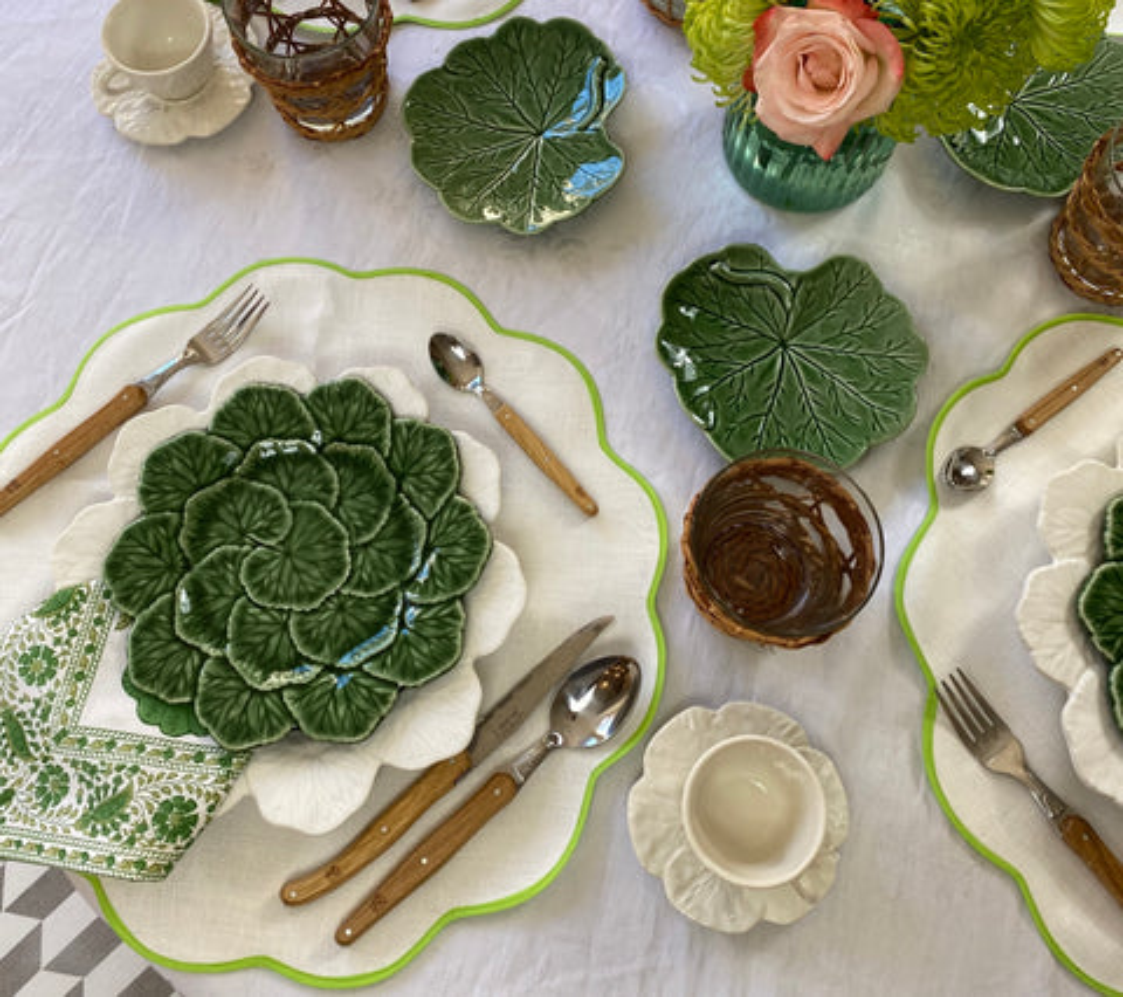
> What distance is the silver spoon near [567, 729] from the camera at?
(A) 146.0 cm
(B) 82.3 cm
(B)
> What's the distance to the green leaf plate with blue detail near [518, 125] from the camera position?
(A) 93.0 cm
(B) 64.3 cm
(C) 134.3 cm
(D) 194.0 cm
(A)
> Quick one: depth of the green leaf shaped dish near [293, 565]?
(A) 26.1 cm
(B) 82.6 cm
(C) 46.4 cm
(B)
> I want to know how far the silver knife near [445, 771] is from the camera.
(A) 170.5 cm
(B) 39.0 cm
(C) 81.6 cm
(C)
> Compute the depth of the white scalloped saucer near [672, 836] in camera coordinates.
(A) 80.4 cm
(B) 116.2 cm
(A)
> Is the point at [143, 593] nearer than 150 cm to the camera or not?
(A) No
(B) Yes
(B)
